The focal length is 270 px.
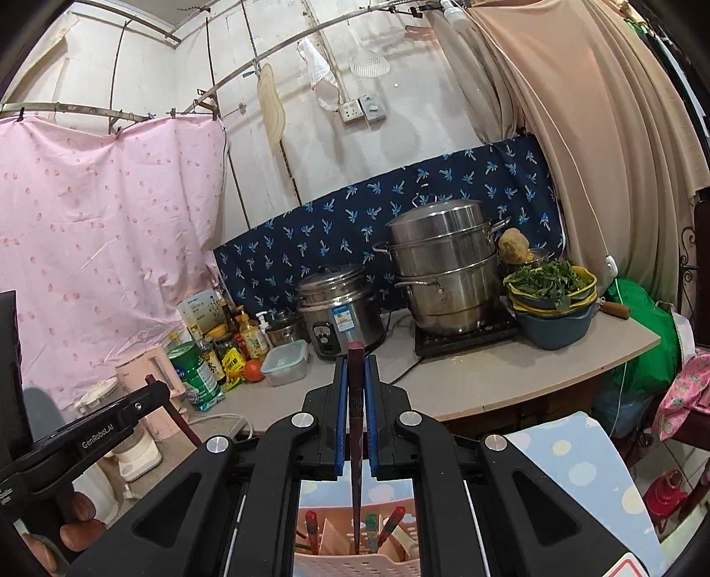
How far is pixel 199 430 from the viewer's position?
57.1 cm

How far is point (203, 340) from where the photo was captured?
2.885ft

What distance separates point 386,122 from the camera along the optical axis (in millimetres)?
949

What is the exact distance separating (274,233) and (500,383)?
0.948 metres

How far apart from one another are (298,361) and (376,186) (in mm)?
648

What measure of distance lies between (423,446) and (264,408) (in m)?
0.721

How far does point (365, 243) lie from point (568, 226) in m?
0.744

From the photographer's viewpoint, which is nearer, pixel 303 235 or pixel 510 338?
pixel 510 338

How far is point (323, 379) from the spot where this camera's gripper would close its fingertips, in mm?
664

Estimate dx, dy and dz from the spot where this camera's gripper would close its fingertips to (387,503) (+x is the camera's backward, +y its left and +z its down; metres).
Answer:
(-0.090, -0.029, 0.169)

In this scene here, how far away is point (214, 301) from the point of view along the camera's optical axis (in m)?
1.123

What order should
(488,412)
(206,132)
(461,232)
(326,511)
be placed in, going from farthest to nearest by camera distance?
(206,132) > (461,232) > (488,412) > (326,511)

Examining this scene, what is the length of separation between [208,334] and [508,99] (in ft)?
4.861

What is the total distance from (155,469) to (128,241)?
0.755 meters

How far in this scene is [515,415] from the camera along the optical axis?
577 millimetres

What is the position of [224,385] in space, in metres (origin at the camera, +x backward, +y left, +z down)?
(-0.870, 0.474, 0.314)

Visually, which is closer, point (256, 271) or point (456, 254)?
point (456, 254)

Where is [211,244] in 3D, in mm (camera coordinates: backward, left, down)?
(-1143, 681, -252)

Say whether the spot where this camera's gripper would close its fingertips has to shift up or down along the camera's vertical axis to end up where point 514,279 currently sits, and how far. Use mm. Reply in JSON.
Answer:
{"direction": "up", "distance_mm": 82}

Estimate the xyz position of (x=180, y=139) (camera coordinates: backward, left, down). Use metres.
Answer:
(-0.862, 0.765, -0.691)

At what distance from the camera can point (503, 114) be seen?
73.4 cm

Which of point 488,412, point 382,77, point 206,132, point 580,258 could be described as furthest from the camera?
point 206,132

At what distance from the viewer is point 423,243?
609 millimetres

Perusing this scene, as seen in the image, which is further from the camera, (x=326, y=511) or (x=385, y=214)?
(x=385, y=214)

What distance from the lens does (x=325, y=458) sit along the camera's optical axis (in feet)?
0.203

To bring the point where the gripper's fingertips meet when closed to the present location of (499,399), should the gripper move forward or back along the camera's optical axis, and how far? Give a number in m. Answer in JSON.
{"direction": "forward", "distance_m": 0.317}

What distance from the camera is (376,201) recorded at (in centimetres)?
93.9
